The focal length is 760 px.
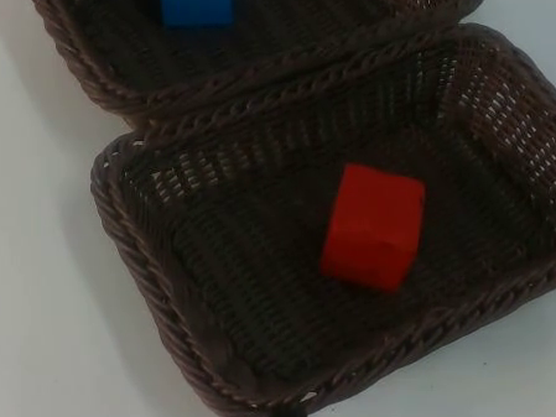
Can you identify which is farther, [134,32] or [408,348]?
[134,32]

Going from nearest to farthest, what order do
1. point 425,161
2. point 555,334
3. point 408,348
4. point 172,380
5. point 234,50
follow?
point 408,348 → point 172,380 → point 555,334 → point 425,161 → point 234,50

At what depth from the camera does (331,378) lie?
0.370 metres

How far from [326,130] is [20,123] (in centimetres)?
20.8

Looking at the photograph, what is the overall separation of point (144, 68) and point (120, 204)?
0.514ft

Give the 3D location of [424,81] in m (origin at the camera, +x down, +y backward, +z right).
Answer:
(-0.086, -0.522, 0.099)

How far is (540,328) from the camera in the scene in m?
0.467

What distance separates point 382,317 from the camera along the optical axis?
44.8 centimetres

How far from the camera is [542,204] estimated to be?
1.644ft

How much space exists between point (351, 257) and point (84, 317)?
16.0cm

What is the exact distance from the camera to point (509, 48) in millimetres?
512

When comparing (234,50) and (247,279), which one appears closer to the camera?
(247,279)

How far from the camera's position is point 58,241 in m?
0.473

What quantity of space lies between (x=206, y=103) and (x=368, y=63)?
0.111 meters

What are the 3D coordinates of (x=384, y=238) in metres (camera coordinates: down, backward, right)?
(0.016, -0.419, 0.059)

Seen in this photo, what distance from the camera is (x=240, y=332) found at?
1.420 ft

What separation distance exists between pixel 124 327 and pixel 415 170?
0.218 meters

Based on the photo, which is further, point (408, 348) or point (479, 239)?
point (479, 239)

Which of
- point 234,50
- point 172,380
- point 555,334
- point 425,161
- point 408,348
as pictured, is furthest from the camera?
point 234,50

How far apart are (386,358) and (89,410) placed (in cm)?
16.5

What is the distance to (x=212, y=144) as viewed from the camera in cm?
46.7

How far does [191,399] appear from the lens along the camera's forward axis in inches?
16.59

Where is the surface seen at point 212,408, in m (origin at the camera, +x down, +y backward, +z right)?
(0.096, -0.360, -0.031)
